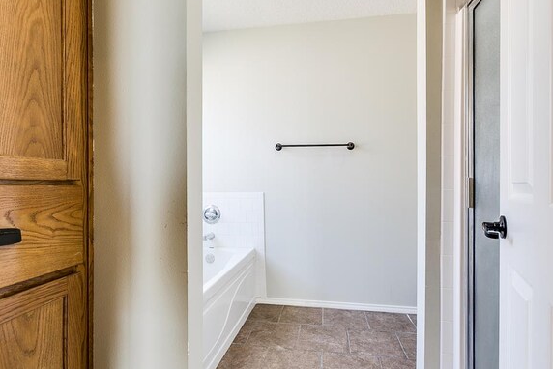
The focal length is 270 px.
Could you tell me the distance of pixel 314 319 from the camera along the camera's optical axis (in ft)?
7.58

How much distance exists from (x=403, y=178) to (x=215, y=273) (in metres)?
1.93

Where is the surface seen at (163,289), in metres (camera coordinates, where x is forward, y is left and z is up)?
(0.67, 0.27, -0.25)

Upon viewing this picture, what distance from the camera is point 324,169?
254 cm

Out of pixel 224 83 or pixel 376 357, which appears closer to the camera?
pixel 376 357

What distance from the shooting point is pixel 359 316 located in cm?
236

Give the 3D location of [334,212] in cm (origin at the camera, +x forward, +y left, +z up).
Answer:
(252, -54, -26)

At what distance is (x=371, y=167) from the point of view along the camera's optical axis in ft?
8.08

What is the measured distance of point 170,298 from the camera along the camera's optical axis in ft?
2.18

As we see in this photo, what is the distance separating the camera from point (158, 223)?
66 centimetres

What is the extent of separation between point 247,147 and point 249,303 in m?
1.45

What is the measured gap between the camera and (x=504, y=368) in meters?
0.90

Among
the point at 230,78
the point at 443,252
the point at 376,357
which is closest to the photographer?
the point at 443,252

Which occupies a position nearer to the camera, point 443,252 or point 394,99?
point 443,252

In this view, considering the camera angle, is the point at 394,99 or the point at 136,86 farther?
the point at 394,99

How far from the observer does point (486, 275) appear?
119 centimetres

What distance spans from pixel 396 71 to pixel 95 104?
2422mm

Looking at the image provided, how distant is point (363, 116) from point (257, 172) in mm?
1100

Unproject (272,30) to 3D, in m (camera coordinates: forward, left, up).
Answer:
(2.58, 0.04, 1.46)

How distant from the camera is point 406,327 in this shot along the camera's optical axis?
2.18 metres

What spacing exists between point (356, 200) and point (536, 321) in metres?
1.81

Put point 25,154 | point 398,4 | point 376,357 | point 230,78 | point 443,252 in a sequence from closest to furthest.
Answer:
point 25,154 → point 443,252 → point 376,357 → point 398,4 → point 230,78

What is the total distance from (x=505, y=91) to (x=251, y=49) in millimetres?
2220
